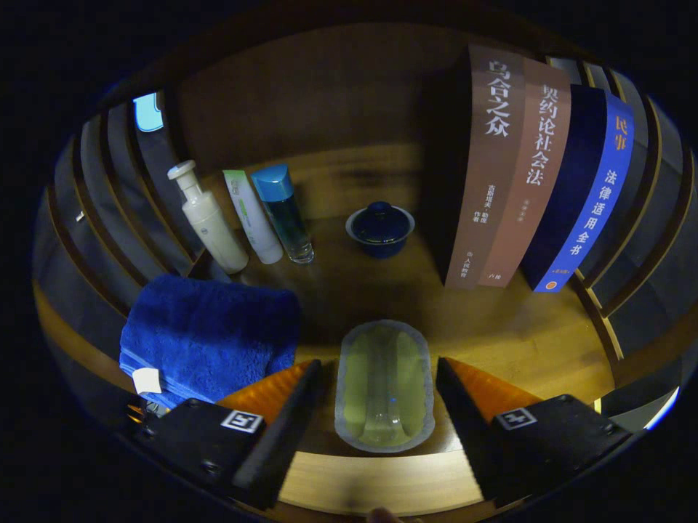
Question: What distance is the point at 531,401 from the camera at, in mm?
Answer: I'd say 62 mm.

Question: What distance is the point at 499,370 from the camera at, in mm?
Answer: I'd say 156 mm.

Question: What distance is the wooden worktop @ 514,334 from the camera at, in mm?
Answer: I'd say 177 mm.

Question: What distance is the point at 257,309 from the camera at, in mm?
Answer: I'd say 180 mm.

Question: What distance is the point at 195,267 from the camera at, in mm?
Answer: I'd say 313 mm.

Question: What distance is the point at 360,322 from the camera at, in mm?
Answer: I'd say 223 mm.

